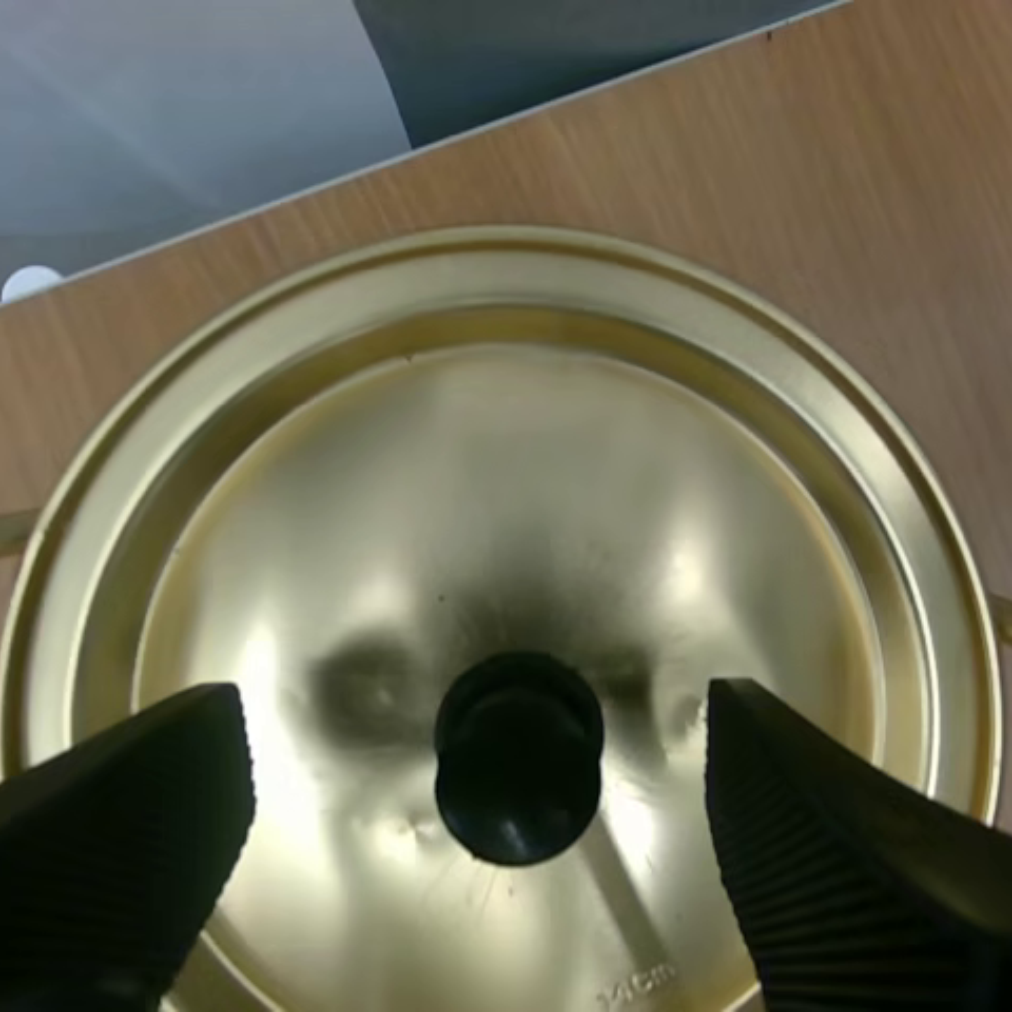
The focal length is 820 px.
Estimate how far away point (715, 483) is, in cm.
15.2
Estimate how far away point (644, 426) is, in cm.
15.2
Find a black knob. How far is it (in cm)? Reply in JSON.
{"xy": [511, 760], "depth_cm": 12.4}
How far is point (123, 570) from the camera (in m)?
0.145
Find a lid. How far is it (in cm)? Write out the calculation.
Pixel: (462, 448)
Opposite edges: (11, 619), (987, 619)
Size in the image = 987 - 11 = 976 px
Real size ≈ 17.2 cm
Depth = focal length · real size / size in the image = 820 · 17.2 / 976 = 14.5 cm
